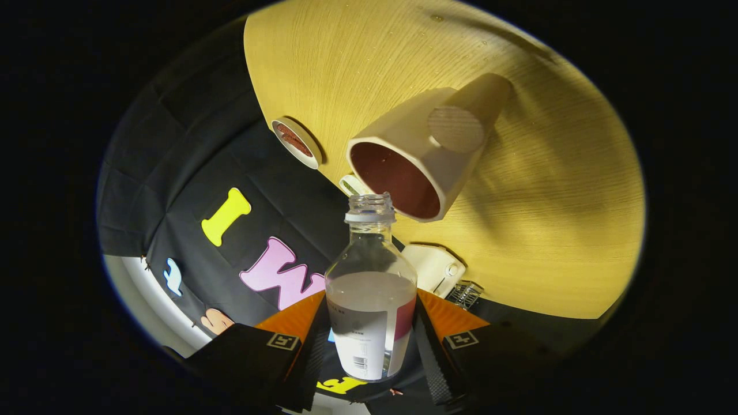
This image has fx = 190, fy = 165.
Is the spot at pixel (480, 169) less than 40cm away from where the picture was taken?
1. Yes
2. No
1
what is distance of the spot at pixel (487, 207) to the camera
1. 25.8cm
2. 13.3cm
1
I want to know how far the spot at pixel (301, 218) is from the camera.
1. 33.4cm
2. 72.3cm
2
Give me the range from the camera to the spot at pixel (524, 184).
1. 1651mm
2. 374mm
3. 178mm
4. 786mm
3
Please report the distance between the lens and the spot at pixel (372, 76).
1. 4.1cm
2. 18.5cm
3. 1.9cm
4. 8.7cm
2
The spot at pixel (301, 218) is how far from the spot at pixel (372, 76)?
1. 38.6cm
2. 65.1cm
2
